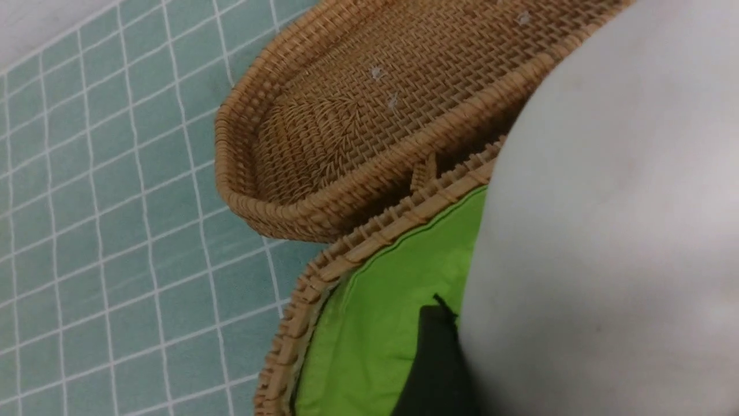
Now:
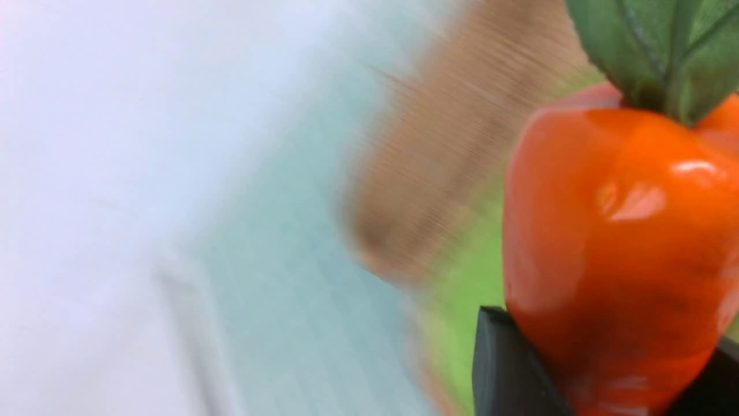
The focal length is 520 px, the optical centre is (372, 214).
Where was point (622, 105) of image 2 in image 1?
moved
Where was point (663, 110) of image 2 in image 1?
moved
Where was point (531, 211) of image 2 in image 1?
moved
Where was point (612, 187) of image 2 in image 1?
moved
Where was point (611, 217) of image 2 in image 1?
moved
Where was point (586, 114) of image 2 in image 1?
moved
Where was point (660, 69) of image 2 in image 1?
moved
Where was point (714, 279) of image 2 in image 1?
moved
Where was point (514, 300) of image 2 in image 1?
moved
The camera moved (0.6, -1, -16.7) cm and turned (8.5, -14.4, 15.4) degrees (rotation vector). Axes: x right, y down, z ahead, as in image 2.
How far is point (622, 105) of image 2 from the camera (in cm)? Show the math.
Same point in image 1: it moved, so can't triangulate
Depth ≈ 8.1 cm
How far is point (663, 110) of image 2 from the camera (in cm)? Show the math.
Same point in image 1: it moved, so can't triangulate
Depth ≈ 7.7 cm
